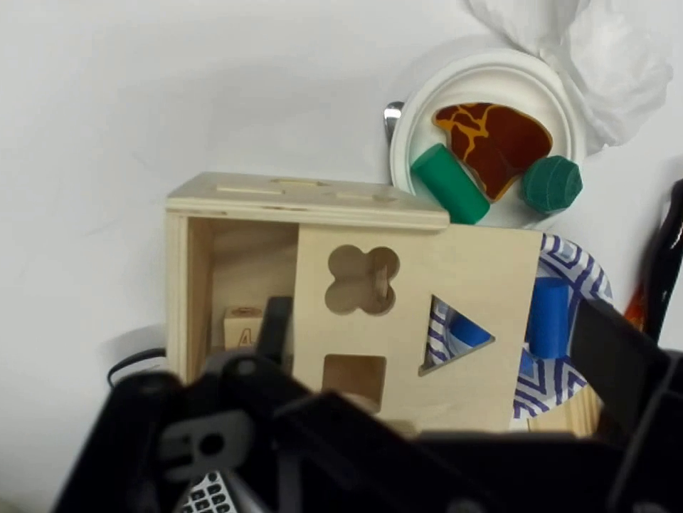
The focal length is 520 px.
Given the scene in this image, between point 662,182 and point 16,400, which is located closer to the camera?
point 16,400

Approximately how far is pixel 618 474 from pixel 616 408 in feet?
0.22

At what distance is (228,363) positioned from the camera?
115 millimetres

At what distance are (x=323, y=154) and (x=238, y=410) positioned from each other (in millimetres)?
298

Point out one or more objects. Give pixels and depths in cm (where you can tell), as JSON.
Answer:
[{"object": "lid", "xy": [415, 275]}, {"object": "box", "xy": [302, 214]}, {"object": "small lettered wooden block", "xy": [243, 329], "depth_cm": 36.3}]

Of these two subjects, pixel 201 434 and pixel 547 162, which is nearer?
pixel 201 434

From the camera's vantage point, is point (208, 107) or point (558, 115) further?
point (558, 115)

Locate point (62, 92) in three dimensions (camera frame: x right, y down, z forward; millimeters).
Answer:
(-187, -110, 349)

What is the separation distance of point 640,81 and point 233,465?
42.0 cm

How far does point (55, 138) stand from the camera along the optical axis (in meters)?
0.35

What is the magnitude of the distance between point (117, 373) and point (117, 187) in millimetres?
141

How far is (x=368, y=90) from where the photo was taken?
14.99 inches

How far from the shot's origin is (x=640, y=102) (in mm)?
405

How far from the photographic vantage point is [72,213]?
0.37m

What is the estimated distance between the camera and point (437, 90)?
1.261ft

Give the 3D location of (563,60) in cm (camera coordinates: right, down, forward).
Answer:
(16.6, -14.7, 39.5)

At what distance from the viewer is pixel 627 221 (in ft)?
1.48

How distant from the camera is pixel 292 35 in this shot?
36.3cm
